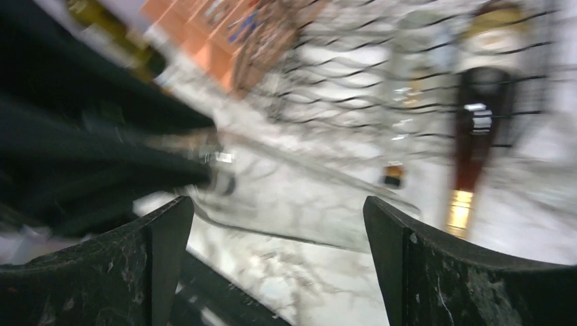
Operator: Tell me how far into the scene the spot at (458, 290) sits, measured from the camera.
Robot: Close to 68 mm.
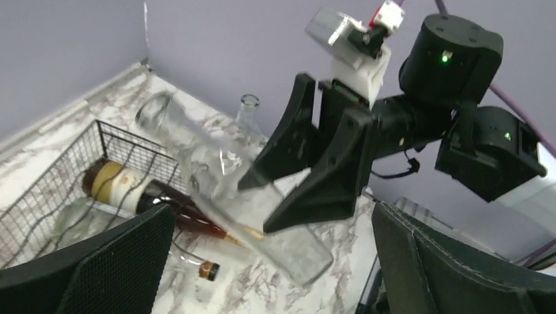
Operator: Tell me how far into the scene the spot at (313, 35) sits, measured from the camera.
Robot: Close to 279 mm.
